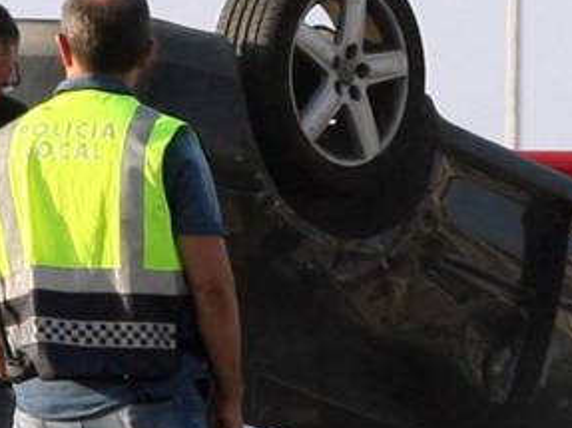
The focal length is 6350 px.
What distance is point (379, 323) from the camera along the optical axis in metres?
18.9

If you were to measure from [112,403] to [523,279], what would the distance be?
683 centimetres

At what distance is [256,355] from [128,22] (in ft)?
18.2

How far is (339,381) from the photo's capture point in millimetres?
18932

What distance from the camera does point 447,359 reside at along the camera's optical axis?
19262mm

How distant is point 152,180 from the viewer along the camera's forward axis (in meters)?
12.8

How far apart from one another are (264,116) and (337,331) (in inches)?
40.0

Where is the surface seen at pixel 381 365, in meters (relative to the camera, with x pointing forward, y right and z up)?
(19.07, 0.29, -0.45)

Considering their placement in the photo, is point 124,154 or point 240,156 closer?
point 124,154

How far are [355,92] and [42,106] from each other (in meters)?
5.14

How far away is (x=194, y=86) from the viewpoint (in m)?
17.9

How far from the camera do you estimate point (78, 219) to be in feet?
42.3

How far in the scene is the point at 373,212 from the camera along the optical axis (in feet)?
61.3

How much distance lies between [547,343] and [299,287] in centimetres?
132

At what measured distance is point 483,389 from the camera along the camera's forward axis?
19.5 m

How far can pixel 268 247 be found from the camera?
723 inches

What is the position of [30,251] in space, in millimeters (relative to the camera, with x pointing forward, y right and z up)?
(12952, -520, -77)

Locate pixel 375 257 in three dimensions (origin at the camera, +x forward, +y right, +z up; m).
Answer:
(18.77, 0.26, -0.13)

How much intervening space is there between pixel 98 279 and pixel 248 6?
5.28m

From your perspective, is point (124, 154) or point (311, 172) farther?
point (311, 172)

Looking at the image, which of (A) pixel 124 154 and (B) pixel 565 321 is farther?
(B) pixel 565 321
